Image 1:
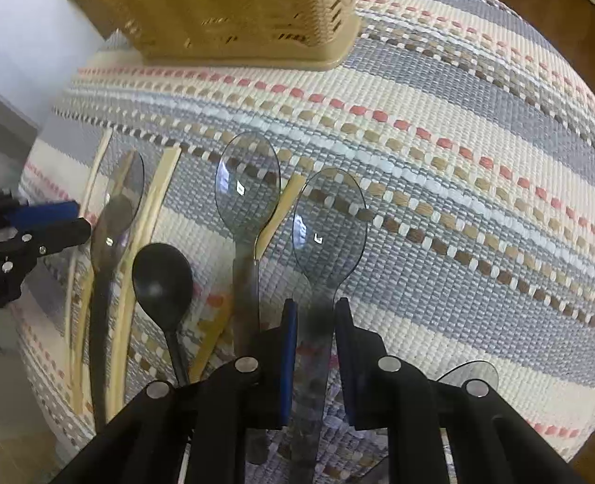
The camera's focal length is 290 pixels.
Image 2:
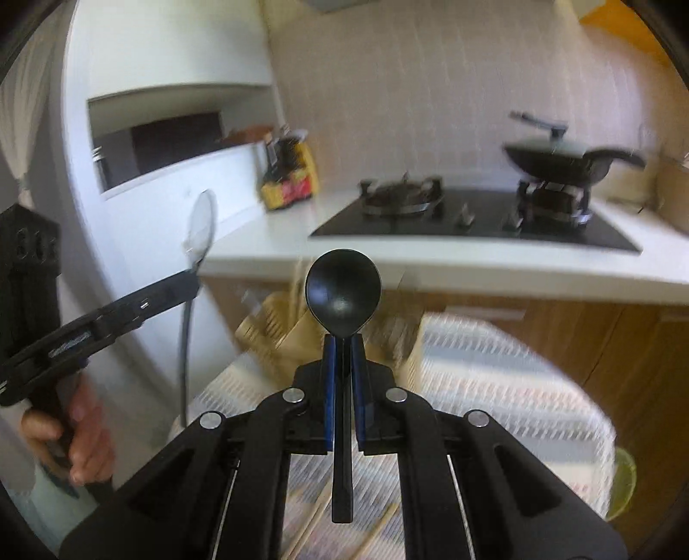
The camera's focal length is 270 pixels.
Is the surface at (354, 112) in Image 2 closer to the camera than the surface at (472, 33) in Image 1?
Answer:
no
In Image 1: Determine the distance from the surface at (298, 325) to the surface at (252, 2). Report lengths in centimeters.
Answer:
17.3 cm
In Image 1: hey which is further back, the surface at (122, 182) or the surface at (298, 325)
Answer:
the surface at (122, 182)
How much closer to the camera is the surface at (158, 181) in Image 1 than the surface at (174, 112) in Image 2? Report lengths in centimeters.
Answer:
55.9 cm
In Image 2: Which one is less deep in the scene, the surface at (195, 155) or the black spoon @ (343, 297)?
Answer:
the black spoon @ (343, 297)
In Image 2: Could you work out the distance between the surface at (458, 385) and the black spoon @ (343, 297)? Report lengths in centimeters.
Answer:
26.7 cm
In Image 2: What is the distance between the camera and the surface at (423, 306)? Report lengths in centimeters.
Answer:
44.2 cm
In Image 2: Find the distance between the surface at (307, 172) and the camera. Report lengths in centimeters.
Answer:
90.8 cm
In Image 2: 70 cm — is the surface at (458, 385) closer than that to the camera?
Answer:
yes
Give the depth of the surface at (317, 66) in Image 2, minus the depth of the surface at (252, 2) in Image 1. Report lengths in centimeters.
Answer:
65.0 cm
